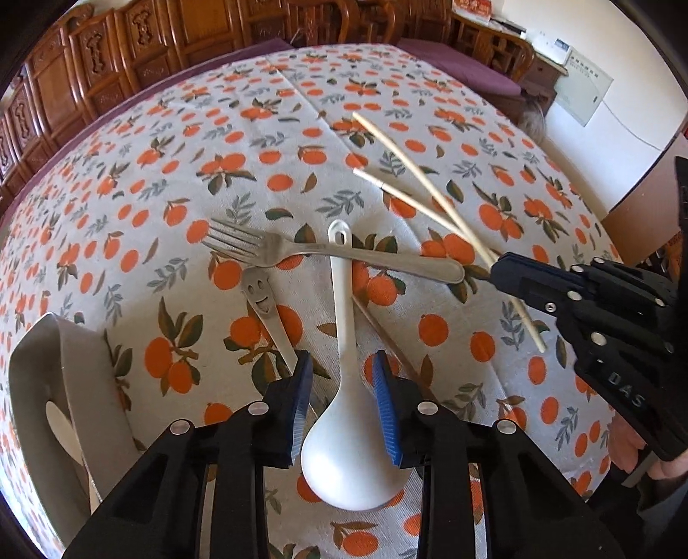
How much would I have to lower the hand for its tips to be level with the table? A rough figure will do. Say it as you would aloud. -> two centimetres
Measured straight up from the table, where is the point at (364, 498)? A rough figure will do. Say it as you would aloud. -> three centimetres
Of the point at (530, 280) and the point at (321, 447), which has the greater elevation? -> the point at (530, 280)
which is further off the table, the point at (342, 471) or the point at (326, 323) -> the point at (342, 471)
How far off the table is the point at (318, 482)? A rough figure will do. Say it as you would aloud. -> three centimetres
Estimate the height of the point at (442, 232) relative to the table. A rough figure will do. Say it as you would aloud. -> zero centimetres
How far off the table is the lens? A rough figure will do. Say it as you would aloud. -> fifteen centimetres
